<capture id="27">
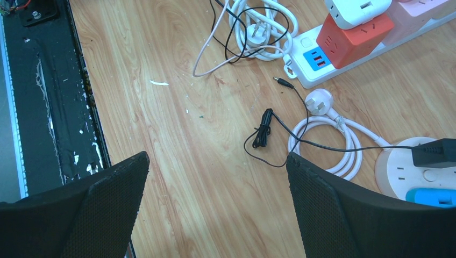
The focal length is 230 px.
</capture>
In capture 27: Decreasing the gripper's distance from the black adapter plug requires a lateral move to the right.
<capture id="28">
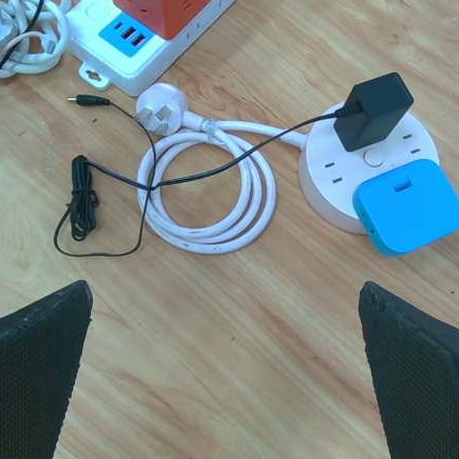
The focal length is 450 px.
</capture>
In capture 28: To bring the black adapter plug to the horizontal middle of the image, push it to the left.
